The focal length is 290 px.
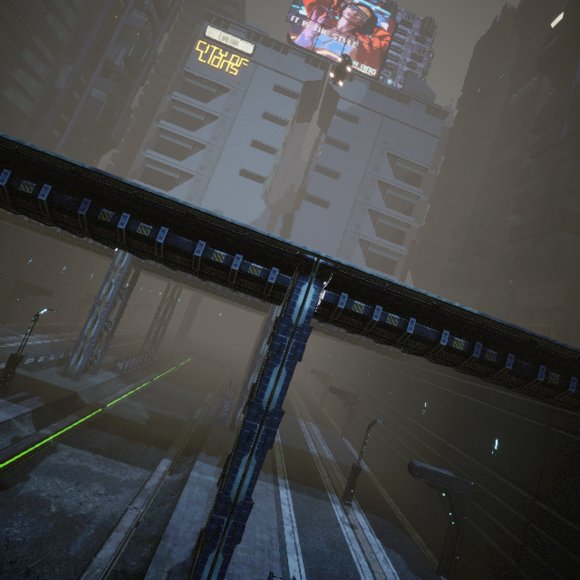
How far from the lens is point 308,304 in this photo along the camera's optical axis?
402 inches

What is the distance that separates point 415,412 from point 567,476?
11.3 meters

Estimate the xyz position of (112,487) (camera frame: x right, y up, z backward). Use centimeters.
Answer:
(-902, -1003, -1476)

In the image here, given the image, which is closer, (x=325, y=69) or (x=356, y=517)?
(x=356, y=517)

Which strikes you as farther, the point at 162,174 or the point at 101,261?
the point at 162,174

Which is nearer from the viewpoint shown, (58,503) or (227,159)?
(58,503)

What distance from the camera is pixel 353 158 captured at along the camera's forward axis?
5466cm

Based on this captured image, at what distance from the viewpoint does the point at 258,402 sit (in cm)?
972

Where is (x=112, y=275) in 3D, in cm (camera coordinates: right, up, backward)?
(-1468, 124, -2403)

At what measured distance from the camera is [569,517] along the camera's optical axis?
11.6 m

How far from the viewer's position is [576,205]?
1208 inches

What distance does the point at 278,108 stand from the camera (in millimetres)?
54156

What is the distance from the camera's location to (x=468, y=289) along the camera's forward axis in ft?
145

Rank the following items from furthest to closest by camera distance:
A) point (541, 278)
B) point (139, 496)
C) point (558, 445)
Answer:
point (541, 278) > point (139, 496) > point (558, 445)

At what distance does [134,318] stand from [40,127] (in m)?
36.7

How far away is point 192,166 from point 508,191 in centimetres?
5106

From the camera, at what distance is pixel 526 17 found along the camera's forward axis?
168 ft

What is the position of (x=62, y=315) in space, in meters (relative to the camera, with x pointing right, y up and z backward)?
(-31.26, -3.56, -39.94)

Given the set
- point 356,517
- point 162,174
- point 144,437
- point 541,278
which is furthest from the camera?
point 162,174

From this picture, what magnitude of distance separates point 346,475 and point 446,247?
152 ft

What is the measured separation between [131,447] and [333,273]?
59.3 ft

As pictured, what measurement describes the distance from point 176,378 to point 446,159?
6590cm

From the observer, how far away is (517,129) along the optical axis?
46156 millimetres
